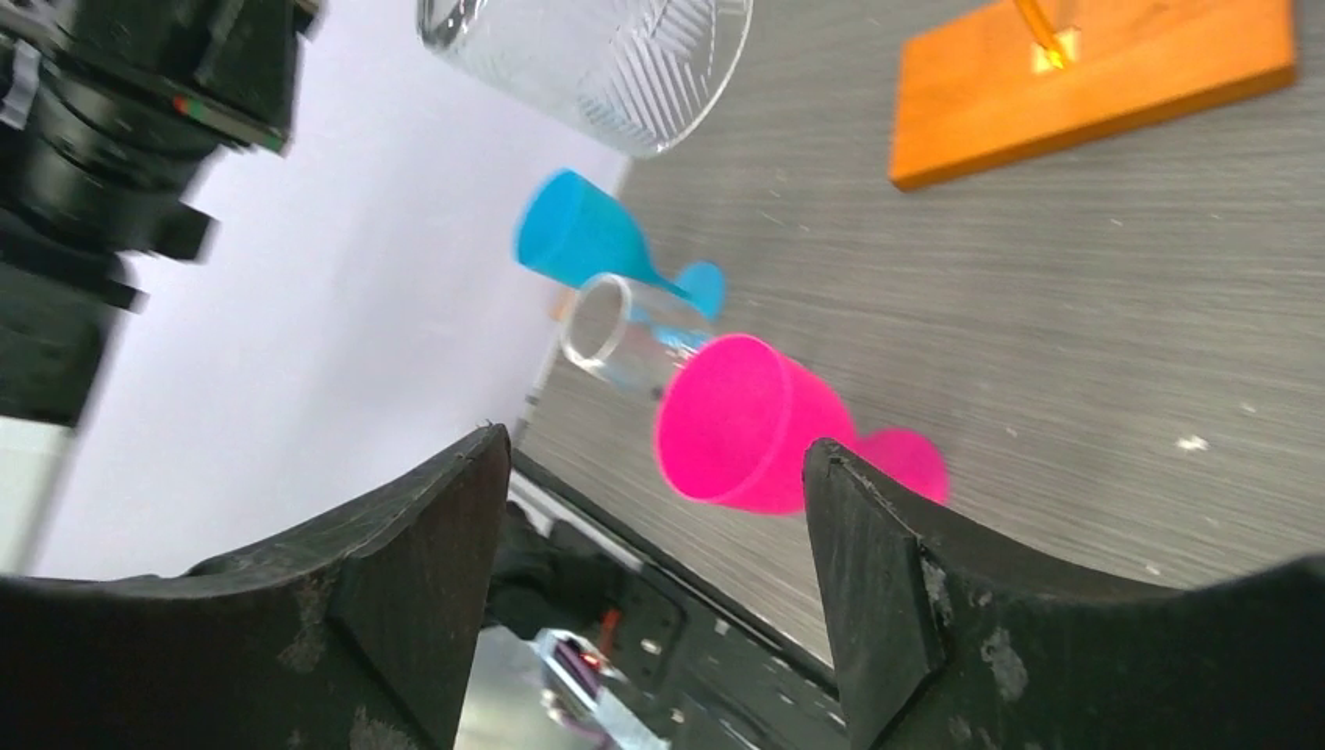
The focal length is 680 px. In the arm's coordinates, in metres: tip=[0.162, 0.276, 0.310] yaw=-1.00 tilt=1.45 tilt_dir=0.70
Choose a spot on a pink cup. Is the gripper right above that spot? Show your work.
Pink cup: pixel (747, 410)
Spot straight below the gripper: (1101, 613)
Offset right in the image ~ -0.107 m
Offset up in the image ~ 0.106 m
Image right, in the arm's axes = (cos(yaw), sin(yaw)) = (cos(-1.00), sin(-1.00)) = (0.540, -0.841)
Image up, in the arm's axes = (-sin(yaw), cos(yaw)) = (0.841, 0.540)
Move = offset right * image right + offset up * image up = -0.107 * (0.540, -0.841) + 0.106 * (0.841, 0.540) = (0.031, 0.147) m
New position = tip + move = (0.162, 0.276) + (0.031, 0.147) = (0.193, 0.423) m
Distance to move = sqrt(0.031**2 + 0.147**2) = 0.150 m
Lined up (within 0.02 m)? 0.150 >= 0.02, so no
